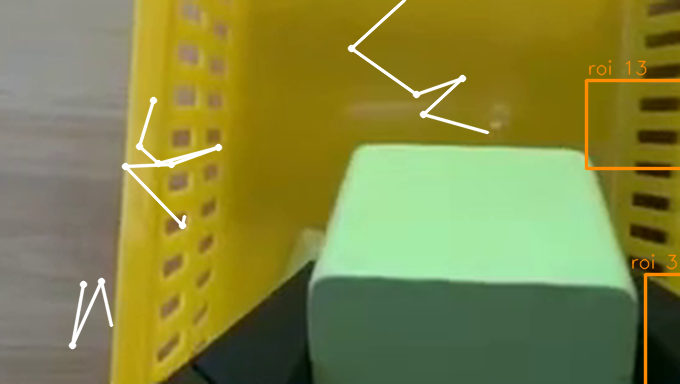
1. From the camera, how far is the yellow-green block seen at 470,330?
It's about 7.5cm away.
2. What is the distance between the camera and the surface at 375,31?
I'd say 17.8cm.
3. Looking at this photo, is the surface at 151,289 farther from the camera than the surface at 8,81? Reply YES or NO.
NO
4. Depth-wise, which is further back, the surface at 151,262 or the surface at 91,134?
The surface at 91,134 is the farther one.
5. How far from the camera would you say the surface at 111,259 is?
Maybe 17.9cm.
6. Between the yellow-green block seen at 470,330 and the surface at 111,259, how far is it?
My estimate is 12.1cm.
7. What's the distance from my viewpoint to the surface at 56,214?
Close to 17.7cm.
